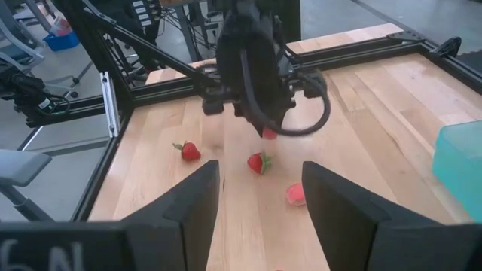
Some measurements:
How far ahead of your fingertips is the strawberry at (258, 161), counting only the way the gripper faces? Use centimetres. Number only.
25.7

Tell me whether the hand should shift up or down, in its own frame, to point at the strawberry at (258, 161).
down

